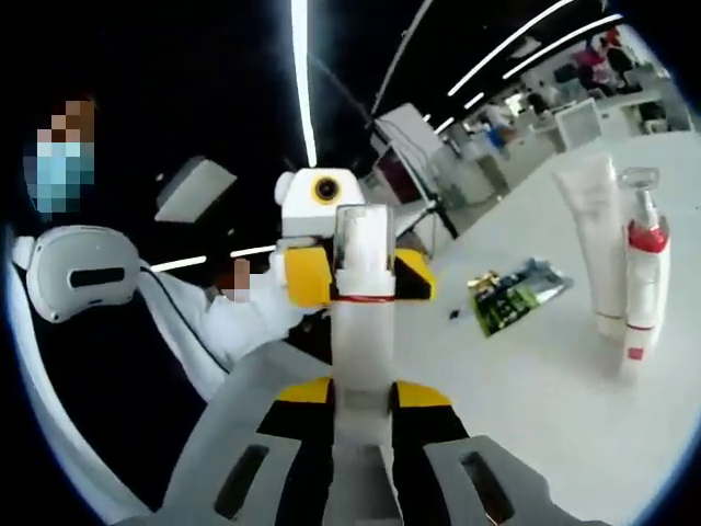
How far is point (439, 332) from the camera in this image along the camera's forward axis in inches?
14.80

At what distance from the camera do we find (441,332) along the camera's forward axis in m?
0.371

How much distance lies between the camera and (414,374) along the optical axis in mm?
326

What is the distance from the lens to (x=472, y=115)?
10.250ft

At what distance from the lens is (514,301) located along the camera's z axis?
300 mm

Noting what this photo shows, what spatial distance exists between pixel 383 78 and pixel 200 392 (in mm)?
4082

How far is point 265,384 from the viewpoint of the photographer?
0.966ft

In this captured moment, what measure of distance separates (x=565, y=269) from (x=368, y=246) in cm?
35.0

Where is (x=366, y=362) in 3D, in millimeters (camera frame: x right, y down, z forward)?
(1, 37, 94)

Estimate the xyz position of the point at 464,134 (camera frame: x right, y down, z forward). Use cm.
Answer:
(183.1, -257.7, 342.9)

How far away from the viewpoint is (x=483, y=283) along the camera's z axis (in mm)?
402

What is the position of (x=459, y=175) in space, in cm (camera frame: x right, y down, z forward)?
(146.6, -153.5, 318.5)

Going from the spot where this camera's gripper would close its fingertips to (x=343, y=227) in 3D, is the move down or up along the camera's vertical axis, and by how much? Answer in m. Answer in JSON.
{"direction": "up", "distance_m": 0.075}

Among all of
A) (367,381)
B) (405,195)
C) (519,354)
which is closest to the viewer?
(367,381)

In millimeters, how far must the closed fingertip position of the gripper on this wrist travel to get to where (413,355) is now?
266

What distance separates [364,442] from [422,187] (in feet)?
2.420

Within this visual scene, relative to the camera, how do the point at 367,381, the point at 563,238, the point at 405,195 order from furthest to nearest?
the point at 405,195, the point at 563,238, the point at 367,381

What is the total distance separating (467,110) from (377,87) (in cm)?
167.0

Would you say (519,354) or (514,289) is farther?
(514,289)

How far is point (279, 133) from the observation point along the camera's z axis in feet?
8.137

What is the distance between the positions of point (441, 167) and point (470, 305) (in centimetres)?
363.2

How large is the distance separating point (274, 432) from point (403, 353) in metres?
0.362

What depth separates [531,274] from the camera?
31.3cm

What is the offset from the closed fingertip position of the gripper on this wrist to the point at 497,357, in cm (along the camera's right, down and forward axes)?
(15.5, 4.9, 11.7)

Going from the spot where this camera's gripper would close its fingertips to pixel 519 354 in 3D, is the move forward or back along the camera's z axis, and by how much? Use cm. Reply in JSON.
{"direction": "forward", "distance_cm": 9.5}

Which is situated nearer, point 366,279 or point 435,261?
point 366,279

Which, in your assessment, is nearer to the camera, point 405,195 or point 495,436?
point 495,436
